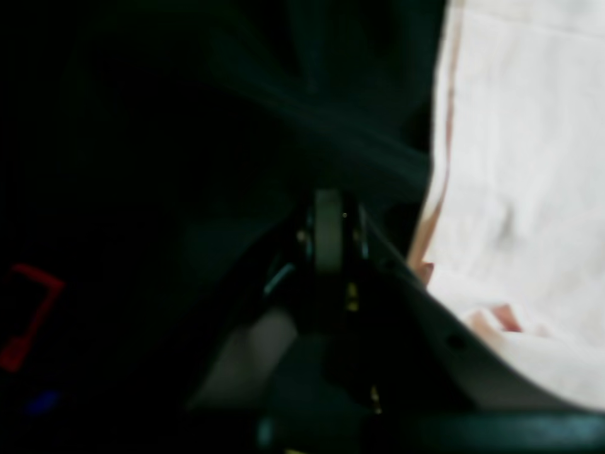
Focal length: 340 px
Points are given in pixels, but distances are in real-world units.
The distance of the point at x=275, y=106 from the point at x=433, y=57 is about 95 mm.
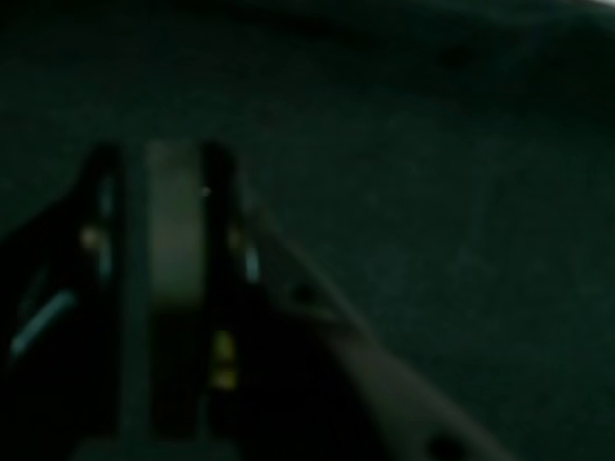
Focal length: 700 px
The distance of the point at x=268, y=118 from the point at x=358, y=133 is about 23 mm.
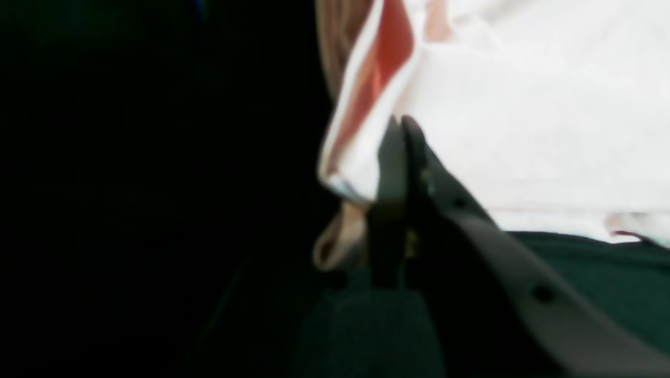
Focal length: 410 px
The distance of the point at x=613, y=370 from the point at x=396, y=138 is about 70 mm.
